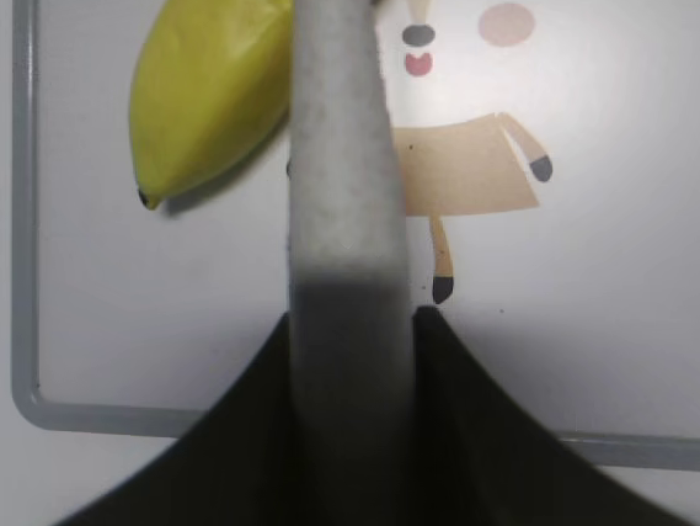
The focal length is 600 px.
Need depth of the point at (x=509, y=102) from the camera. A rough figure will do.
approximately 14 cm
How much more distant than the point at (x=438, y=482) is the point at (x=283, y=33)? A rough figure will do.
approximately 3 cm
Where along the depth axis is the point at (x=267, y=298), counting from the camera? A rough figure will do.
approximately 16 cm
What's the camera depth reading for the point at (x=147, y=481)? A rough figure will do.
approximately 7 cm
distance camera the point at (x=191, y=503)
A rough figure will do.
approximately 6 cm
